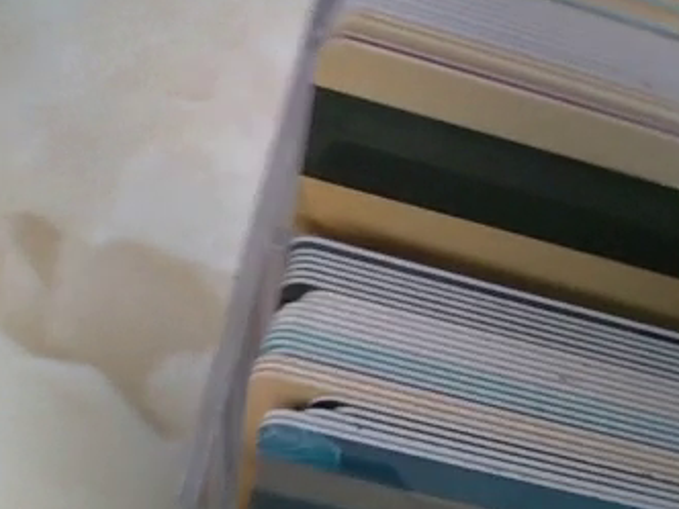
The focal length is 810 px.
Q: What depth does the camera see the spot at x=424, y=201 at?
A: Depth: 98 mm.
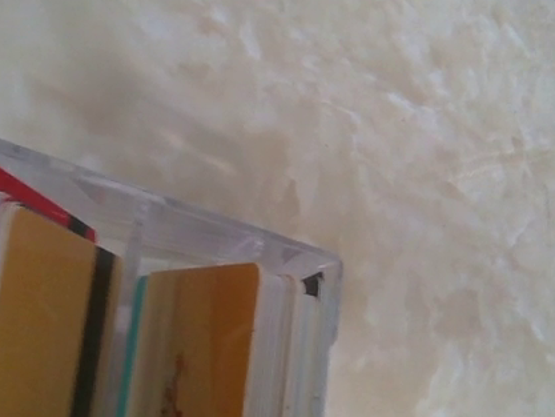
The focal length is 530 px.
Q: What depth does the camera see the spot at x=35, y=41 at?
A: Depth: 152 mm.
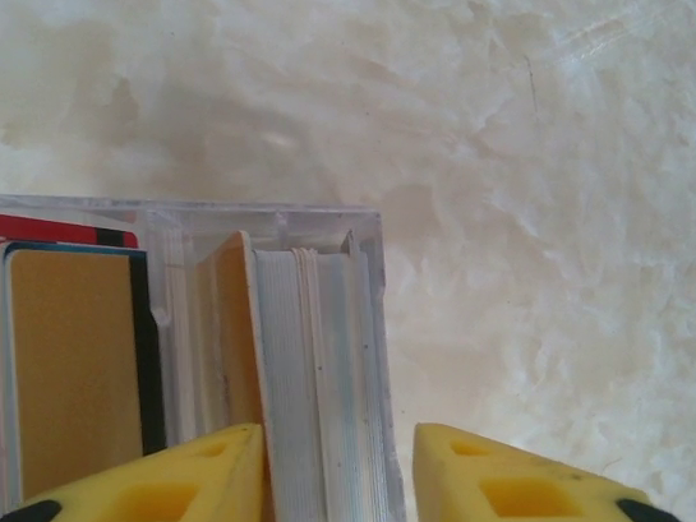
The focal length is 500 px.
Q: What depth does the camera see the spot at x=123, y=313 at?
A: Depth: 92 mm.
